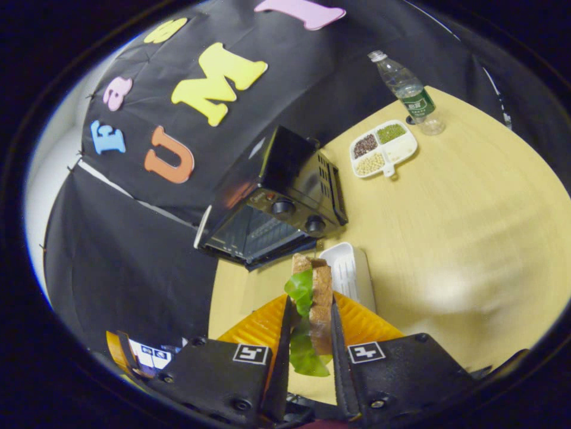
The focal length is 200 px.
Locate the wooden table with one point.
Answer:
(455, 220)

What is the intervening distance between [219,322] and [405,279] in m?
0.763

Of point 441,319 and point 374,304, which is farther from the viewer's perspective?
point 374,304

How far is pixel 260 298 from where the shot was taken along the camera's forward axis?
1.583 feet

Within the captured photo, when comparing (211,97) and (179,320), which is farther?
(179,320)

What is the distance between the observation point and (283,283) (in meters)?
0.425

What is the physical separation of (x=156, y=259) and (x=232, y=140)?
97.4cm

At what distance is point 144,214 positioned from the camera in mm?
947

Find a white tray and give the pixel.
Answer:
[351,274]

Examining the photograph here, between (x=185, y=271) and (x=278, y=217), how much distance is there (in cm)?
114.7

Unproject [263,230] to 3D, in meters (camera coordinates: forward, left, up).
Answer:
(0.528, 0.063, -0.051)

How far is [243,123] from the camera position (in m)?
0.627

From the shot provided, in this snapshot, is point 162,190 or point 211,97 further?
point 162,190

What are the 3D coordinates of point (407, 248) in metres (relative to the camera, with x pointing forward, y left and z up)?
(0.227, -0.171, -0.054)

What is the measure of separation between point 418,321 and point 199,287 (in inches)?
54.60

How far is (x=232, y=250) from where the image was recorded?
0.519 metres

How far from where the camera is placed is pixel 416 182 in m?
0.257

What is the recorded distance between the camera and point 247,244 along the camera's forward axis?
0.550m

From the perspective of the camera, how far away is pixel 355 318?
93mm

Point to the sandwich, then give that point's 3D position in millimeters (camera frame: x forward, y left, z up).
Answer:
(315, 298), at (116, -19, -64)

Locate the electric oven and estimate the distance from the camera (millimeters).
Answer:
(276, 202), 281 millimeters
